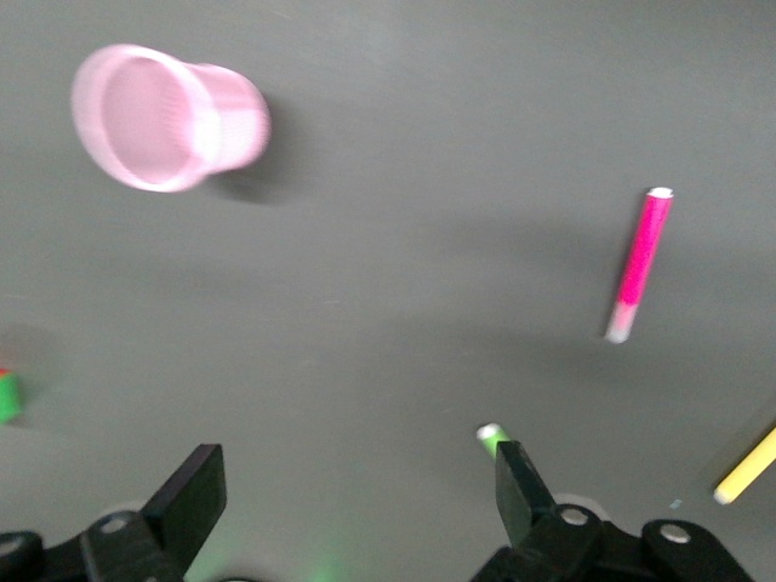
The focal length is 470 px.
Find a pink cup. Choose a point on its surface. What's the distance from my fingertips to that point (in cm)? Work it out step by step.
Where the fingertips would meet: at (362, 473), depth ≈ 16.4 cm
Pink cup: at (163, 121), depth ≈ 38.1 cm
Forward = object depth − fingertip depth = 38.1 − 16.4 = 21.7 cm
Right of the fingertips ≈ -17.6 cm
Down from the fingertips ≈ -20.5 cm
Straight-line distance = √(forward² + right² + down²) = √(21.7² + (-17.6)² + (-20.5)²) = 34.7 cm
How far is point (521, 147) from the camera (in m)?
0.370
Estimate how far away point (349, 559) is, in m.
0.568
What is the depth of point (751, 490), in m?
0.454
